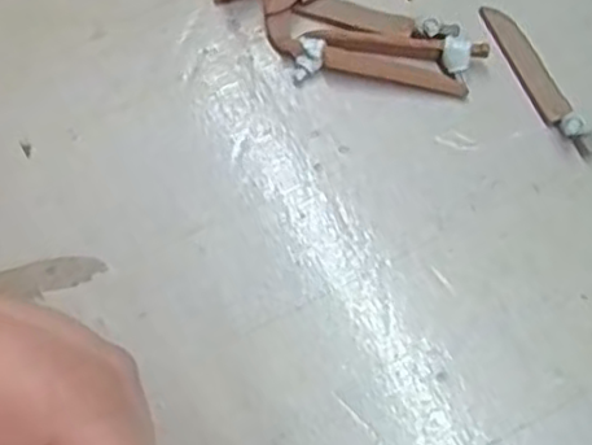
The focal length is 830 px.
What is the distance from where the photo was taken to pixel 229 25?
27.3 cm

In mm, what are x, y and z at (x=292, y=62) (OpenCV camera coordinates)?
(-1, -50, 265)

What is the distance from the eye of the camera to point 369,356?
23.9 centimetres

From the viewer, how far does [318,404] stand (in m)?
0.236

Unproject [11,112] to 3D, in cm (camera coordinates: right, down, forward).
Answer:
(-8.7, -3.4, 26.7)

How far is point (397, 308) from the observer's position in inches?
9.55

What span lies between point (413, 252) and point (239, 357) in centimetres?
6.0

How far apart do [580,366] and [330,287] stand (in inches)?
3.00

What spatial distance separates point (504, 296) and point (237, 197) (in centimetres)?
8.5

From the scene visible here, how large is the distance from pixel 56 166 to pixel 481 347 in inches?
5.47

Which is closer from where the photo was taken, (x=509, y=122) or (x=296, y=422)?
(x=296, y=422)

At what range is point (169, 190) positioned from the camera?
0.258 m

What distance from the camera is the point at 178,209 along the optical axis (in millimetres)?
256

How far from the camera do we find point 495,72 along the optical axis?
0.264m

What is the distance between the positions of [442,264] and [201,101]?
0.090m

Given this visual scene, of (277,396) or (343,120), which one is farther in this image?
(343,120)

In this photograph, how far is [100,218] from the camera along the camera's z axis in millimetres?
256

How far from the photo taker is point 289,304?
24.5cm

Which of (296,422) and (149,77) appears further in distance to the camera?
(149,77)

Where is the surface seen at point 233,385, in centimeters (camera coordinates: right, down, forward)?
(-1.8, 4.6, 23.9)

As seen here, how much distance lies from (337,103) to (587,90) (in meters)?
0.080
